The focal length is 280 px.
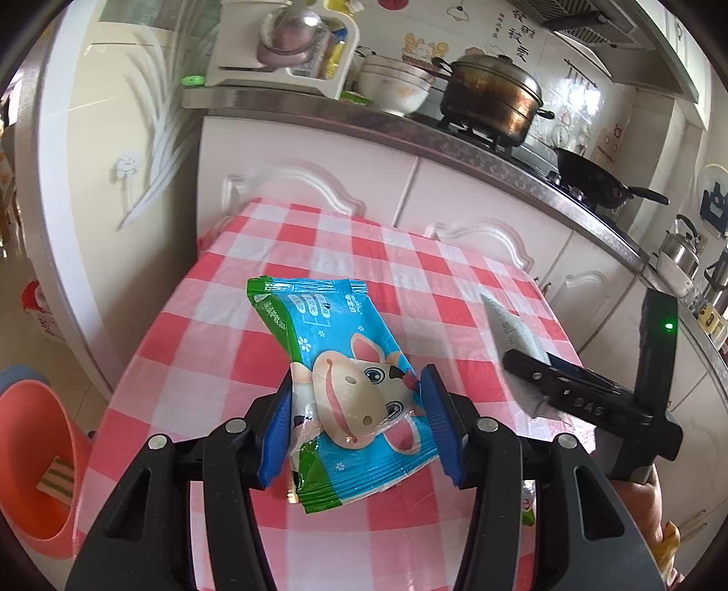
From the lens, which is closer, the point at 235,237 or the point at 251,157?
the point at 235,237

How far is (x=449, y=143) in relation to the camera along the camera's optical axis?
0.397 meters

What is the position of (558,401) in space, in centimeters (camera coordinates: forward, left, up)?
(14.4, -12.6, -6.6)

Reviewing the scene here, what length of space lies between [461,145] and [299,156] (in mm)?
276

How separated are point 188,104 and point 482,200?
0.579m

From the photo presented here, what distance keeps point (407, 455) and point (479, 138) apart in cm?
71.1

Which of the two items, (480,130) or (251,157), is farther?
(480,130)

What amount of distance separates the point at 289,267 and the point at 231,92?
0.328 meters

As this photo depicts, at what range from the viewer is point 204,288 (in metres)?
0.268

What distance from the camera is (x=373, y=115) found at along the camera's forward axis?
1.215 feet

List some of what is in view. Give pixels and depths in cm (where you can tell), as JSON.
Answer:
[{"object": "cartoon cow", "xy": [345, 382], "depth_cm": 10.9}, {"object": "red-checked table", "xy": [318, 254], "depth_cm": 37.6}, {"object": "orange bin", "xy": [32, 459]}]

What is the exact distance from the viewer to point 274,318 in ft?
0.399

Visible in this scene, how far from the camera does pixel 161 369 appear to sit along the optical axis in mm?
185

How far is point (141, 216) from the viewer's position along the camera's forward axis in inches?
15.51

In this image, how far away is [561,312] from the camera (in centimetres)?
67.6

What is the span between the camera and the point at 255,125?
1.270 ft

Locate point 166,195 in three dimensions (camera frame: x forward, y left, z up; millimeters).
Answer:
(453, 424, 225)

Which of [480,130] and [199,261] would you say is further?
[480,130]
